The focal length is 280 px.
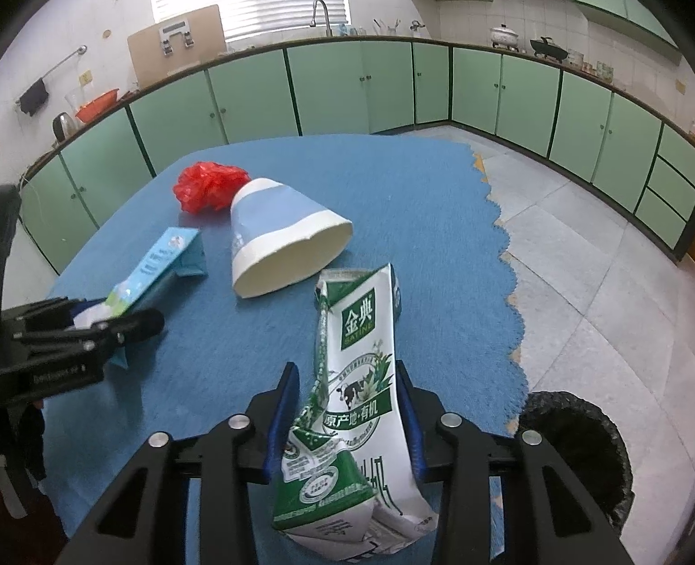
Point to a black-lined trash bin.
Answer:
(580, 446)

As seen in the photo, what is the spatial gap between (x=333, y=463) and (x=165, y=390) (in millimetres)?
123

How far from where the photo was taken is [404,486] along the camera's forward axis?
0.219 ft

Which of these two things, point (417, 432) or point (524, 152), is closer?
point (417, 432)

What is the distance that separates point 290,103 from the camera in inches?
53.15

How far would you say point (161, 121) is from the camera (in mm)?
1009

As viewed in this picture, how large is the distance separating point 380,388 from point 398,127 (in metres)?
2.17

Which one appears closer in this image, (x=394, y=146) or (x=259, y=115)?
(x=394, y=146)

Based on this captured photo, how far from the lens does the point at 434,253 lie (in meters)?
0.19

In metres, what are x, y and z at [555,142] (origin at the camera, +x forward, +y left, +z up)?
(1.314, -1.413, 0.980)

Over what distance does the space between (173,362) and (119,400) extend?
2.13 inches

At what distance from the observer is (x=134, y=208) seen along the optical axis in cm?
34.1

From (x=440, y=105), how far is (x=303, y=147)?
7.071ft

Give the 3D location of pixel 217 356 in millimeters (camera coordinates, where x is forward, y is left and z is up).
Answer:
(149, 78, -43)

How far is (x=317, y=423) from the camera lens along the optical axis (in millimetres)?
93

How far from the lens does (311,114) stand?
4.797 ft

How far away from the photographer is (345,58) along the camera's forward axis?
1.29 meters

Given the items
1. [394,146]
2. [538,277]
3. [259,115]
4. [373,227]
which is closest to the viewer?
[373,227]
